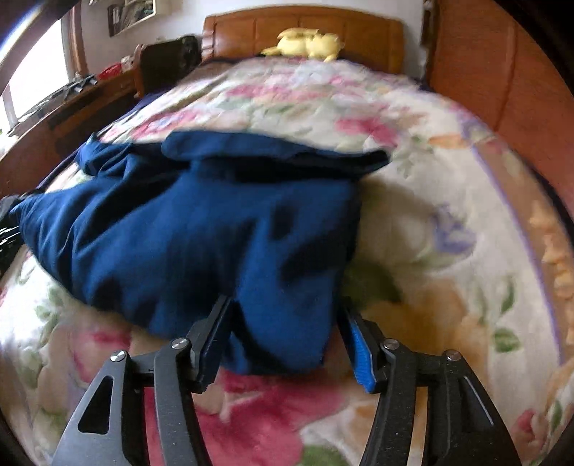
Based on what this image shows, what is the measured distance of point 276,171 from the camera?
180 mm

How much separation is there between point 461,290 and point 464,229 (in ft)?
0.335

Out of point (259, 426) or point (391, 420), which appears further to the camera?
point (259, 426)

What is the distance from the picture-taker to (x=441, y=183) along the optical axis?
0.290 meters

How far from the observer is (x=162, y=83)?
937mm

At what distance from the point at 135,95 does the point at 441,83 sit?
195.1 cm

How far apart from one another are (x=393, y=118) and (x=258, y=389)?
610 millimetres

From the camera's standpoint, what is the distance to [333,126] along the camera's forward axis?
15.92 inches

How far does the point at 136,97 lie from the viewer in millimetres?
1098

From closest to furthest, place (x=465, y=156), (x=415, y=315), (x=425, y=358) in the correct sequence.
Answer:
(x=425, y=358), (x=415, y=315), (x=465, y=156)

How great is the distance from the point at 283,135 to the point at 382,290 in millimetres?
316

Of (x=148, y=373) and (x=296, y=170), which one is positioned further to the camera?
(x=296, y=170)

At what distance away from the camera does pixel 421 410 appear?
10.5 cm

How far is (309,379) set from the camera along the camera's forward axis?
0.133 meters

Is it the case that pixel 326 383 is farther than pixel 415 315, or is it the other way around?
pixel 415 315

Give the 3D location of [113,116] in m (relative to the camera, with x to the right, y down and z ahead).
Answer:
(-1.193, -0.831, 1.026)

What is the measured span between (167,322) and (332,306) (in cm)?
10.3

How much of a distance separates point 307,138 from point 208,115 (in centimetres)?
31.0

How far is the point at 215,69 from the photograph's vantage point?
1.038 metres

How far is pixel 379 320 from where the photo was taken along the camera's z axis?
15.9cm

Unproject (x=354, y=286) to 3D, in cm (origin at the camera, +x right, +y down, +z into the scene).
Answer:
(5.7, 4.5, 17.9)

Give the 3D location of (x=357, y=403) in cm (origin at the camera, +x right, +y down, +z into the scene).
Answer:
(5.0, 12.0, 11.8)

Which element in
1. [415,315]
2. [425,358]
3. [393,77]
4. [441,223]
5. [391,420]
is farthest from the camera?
[393,77]
